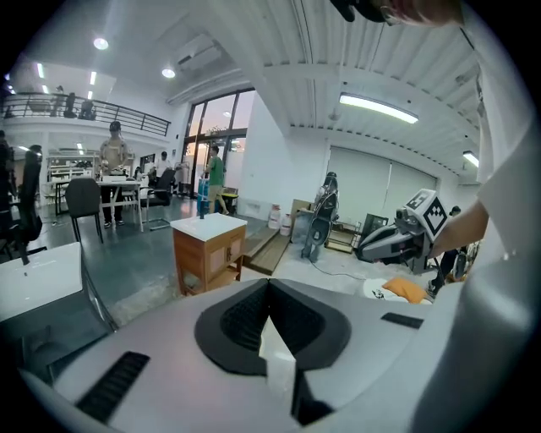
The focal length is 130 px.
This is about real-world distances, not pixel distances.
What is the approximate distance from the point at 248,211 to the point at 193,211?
5.004 ft

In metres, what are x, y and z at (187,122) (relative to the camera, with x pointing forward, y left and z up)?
(4.446, 3.688, 4.382)

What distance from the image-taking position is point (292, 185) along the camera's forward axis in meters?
3.302

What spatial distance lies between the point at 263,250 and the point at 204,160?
433.3cm

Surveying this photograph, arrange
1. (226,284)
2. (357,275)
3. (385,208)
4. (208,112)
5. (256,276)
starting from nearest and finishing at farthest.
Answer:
1. (226,284)
2. (256,276)
3. (357,275)
4. (385,208)
5. (208,112)

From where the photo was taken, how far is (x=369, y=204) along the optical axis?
275.0 centimetres

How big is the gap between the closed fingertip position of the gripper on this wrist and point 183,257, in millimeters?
1091

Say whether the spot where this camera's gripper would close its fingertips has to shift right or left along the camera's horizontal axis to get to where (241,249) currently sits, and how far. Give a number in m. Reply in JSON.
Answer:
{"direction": "left", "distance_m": 0.289}

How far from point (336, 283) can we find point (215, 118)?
6.302 meters

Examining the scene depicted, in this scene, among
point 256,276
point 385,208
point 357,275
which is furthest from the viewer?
point 385,208

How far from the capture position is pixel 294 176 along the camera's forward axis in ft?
10.683

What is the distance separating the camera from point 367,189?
274.2 centimetres

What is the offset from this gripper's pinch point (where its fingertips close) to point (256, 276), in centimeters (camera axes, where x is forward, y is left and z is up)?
(151.2, 15.6, -74.3)

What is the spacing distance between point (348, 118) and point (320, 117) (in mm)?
609

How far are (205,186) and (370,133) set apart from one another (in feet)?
13.946

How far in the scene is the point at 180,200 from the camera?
4127mm

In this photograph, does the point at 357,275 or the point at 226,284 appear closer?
the point at 226,284

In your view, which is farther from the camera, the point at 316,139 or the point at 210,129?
the point at 210,129

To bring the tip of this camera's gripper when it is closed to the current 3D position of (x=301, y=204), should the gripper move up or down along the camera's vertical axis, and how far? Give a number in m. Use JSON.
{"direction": "up", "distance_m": 0.392}

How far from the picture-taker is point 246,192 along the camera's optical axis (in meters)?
3.729

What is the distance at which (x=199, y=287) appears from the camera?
3.559 feet

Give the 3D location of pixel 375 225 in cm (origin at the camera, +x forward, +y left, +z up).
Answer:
(221.5, -229.5, -17.2)

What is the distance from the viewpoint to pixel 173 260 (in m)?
1.129

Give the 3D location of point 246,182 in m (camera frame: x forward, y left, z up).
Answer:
(3.701, 0.633, 1.053)

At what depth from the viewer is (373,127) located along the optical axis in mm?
1901

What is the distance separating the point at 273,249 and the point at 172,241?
1638 mm

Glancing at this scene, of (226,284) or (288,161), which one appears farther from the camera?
(288,161)
